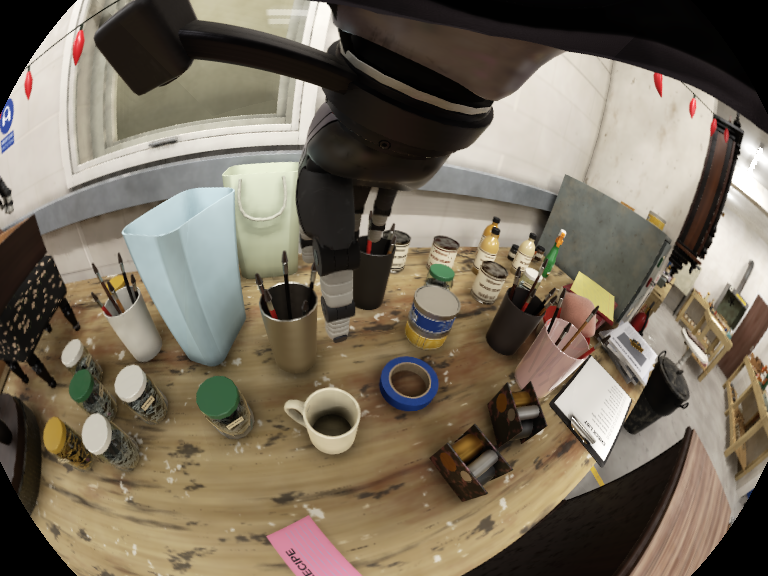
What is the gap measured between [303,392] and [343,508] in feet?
0.722

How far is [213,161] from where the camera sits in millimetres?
531

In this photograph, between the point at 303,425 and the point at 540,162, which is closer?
the point at 303,425

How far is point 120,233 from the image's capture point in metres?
0.538

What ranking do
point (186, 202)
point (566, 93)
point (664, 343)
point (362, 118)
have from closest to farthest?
1. point (362, 118)
2. point (186, 202)
3. point (566, 93)
4. point (664, 343)

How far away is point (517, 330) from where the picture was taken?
20.35 inches

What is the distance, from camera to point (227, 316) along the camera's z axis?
430 mm

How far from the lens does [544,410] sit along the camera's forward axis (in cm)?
44.5

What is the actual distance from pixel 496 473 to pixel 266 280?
2.279 ft

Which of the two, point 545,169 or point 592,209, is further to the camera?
point 545,169

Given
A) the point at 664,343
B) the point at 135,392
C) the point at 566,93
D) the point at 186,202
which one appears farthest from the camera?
the point at 664,343

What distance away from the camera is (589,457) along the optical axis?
33.8 cm

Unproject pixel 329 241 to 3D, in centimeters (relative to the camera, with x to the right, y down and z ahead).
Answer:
(-2.6, -2.2, 11.9)

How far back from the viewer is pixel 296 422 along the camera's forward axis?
1.223ft

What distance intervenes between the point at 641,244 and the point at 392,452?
46.71 inches

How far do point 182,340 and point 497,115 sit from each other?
1.218 meters

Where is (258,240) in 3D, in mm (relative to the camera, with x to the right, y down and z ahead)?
(-318, -120, 582)

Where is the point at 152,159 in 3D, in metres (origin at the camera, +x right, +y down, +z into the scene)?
(-0.701, -0.389, 0.467)

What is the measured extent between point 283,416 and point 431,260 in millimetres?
623

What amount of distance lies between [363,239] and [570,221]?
1068 mm

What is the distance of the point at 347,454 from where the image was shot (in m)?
0.345

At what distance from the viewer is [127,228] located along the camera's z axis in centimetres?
23.5

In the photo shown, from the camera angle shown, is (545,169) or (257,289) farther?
(545,169)
